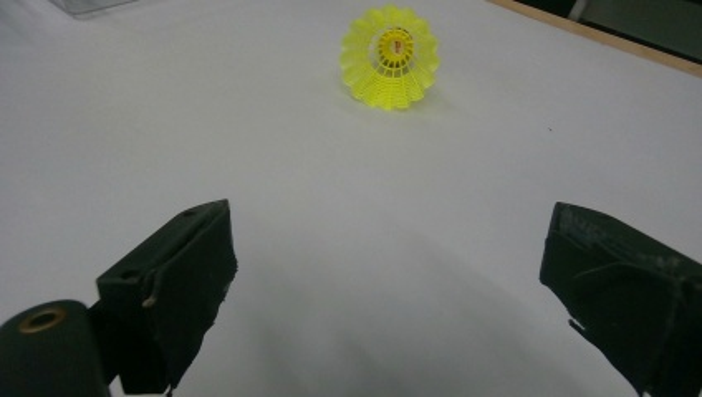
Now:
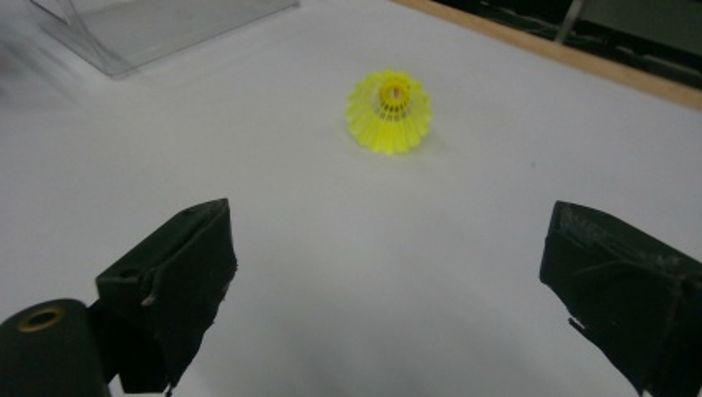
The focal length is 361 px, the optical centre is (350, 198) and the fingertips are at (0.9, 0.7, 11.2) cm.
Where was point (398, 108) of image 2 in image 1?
[399, 64]
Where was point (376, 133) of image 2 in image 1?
[374, 88]
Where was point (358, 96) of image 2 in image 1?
[354, 41]
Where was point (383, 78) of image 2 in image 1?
[383, 23]
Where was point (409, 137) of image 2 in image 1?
[411, 93]
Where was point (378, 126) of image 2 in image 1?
[376, 80]
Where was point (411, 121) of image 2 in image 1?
[413, 76]
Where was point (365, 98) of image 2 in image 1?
[362, 46]
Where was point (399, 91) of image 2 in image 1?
[401, 45]
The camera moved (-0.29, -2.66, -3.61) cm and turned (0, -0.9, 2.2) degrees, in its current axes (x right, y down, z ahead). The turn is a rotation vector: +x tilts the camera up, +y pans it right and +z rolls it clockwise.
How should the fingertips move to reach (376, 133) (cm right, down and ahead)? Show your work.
Same point in image 1: (374, 88)
Lens distortion: small
Corrected for the turn = (374, 88) rotated by (0, 0.9, -2.2) degrees = (375, 87)
Disparity in y = 87 - 133 = -46 px
Pixels from centre = 87 - 198 = -111 px
Depth = (focal length * move down - pixels from centre * move ahead) / disparity = (361 * (-2.66) - (-111) * (-3.61)) / (-46) = (-960.26 - 400.71) / (-46) = -1360.97 / (-46) = 29.6 cm
Right of the camera = (x - centre x) * depth / focal length = (376 - 350) * 29.6 / 361 = 2.1 cm
Down from the camera = (y - centre y) * depth / focal length = (133 - 198) * 29.6 / 361 = -5.3 cm
Offset = (right, down, depth) - fingertips = (2.1, -5.3, 29.6) - (0.9, 0.7, 11.2) = (1.2, -6.0, 18.4) cm
Between the fingers? no
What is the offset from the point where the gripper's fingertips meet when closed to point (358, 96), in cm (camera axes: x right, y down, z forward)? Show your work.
Same point in image 1: (354, 41)
Lens distortion: small
Corrected for the turn = (354, 41) rotated by (0, 0.9, -2.2) degrees = (354, 41)
Disparity in y = 41 - 96 = -55 px
Pixels from centre = 41 - 198 = -157 px
Depth = (focal length * move down - pixels from centre * move ahead) / disparity = (361 * (-2.66) - (-157) * (-3.61)) / (-55) = (-960.26 - 566.77) / (-55) = -1527.03 / (-55) = 27.8 cm
Right of the camera = (x - centre x) * depth / focal length = (358 - 350) * 27.8 / 361 = 0.6 cm
Down from the camera = (y - centre y) * depth / focal length = (96 - 198) * 27.8 / 361 = -7.9 cm
Offset = (right, down, depth) - fingertips = (0.6, -7.9, 27.8) - (0.9, 0.7, 11.2) = (-0.3, -8.6, 16.6) cm
Between the fingers? no
